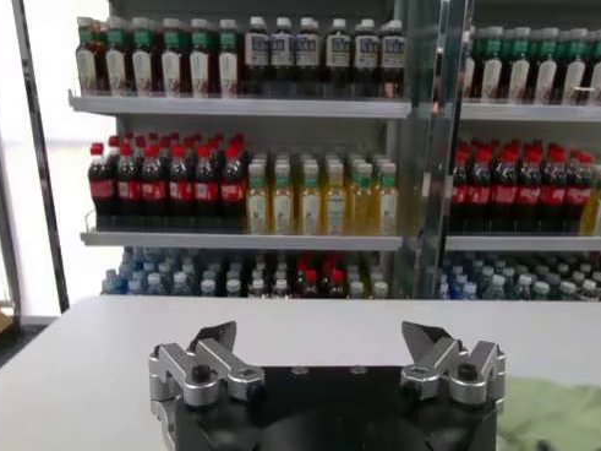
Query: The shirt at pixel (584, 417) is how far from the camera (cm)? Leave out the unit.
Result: 36.5
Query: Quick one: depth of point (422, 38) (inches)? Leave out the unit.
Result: 38.9
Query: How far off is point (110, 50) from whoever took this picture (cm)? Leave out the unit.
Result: 101.7
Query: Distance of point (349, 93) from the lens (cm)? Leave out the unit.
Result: 108.3
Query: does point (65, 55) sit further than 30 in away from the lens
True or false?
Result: true
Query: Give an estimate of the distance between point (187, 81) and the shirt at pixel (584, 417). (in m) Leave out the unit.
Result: 1.052
